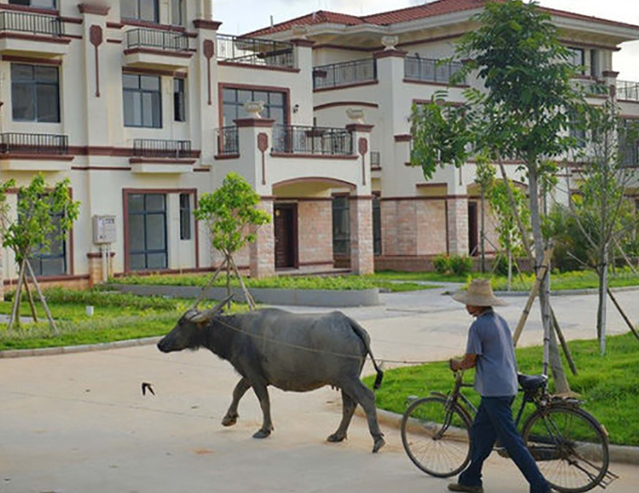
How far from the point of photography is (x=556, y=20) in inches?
1733

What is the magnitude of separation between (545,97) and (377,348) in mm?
6788

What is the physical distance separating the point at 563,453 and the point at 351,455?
2.23 m

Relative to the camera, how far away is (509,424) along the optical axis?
8.15 meters

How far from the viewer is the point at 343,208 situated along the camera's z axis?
1608 inches

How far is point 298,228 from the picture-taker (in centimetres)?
3683

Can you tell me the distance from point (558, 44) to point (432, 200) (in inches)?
1075

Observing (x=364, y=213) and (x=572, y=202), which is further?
(x=364, y=213)

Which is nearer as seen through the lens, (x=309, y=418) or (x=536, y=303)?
(x=309, y=418)

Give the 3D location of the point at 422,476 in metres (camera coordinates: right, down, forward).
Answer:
(0.89, 1.98, 9.06)

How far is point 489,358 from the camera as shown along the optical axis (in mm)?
8332

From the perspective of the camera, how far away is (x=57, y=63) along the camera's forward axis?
30.1 m

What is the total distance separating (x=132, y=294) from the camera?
28089 millimetres

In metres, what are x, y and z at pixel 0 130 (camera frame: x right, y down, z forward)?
(-8.79, -3.19, 28.69)

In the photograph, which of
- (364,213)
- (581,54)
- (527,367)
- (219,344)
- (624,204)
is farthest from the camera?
(581,54)

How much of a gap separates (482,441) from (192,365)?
8.31 m

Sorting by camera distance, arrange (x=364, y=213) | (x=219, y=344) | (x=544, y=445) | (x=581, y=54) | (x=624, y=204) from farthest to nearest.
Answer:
(x=581, y=54) > (x=364, y=213) > (x=624, y=204) > (x=219, y=344) > (x=544, y=445)

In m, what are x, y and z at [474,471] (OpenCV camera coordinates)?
(1.23, 1.79, 8.37)

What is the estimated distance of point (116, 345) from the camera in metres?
18.3

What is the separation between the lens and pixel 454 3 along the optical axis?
146 ft

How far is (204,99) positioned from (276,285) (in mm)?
8738

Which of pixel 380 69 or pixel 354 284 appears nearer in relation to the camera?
pixel 354 284

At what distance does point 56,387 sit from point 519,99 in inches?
283
